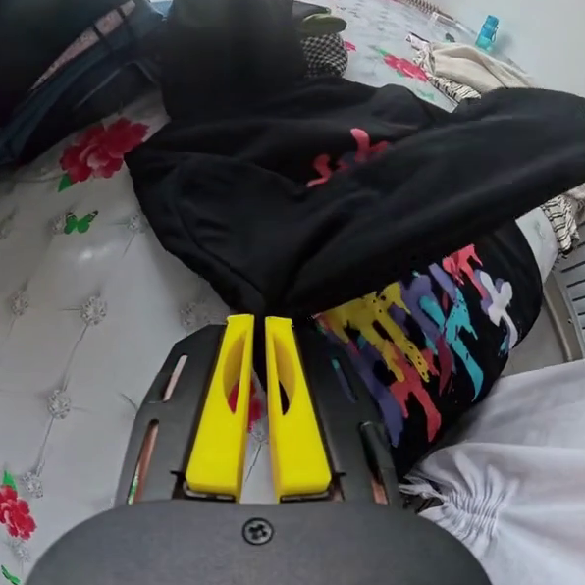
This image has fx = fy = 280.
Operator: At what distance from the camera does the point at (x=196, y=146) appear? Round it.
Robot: 38 cm.
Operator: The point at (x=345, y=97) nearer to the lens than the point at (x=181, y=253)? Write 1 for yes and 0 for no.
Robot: 0
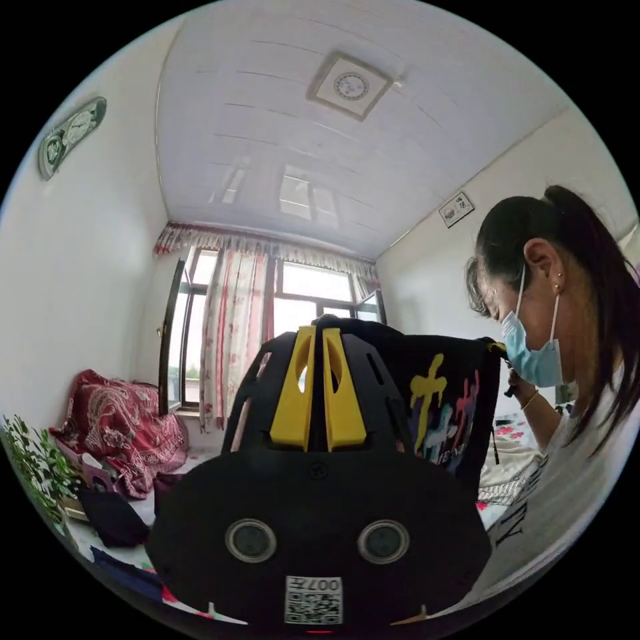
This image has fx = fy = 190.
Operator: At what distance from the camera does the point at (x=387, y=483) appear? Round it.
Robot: 4 cm.
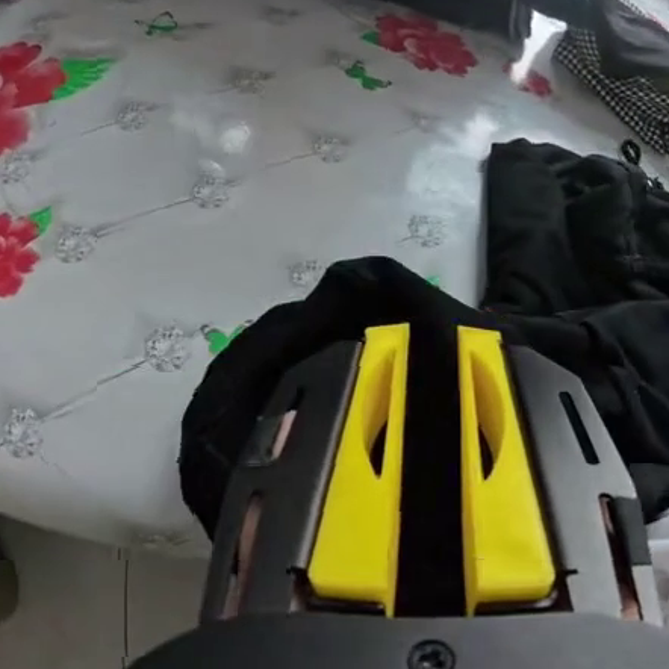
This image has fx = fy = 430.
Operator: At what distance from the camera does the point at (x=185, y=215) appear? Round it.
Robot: 39 cm.
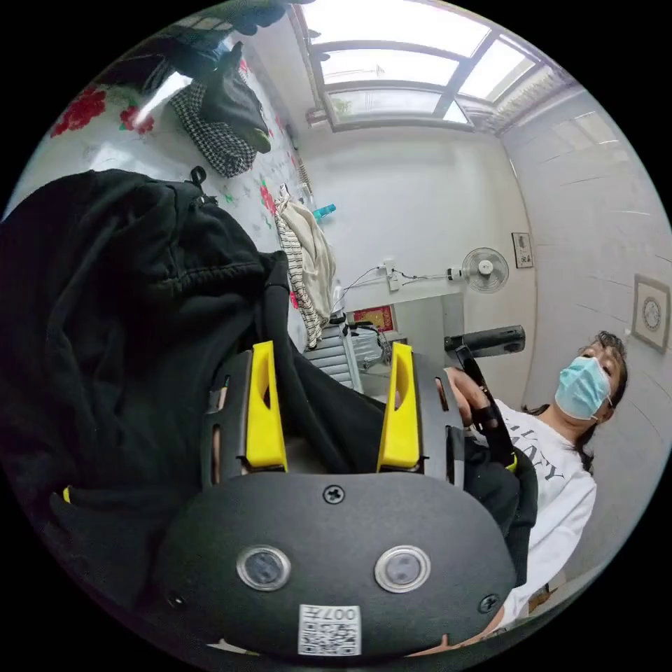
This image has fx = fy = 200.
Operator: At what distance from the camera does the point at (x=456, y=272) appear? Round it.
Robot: 202 cm.
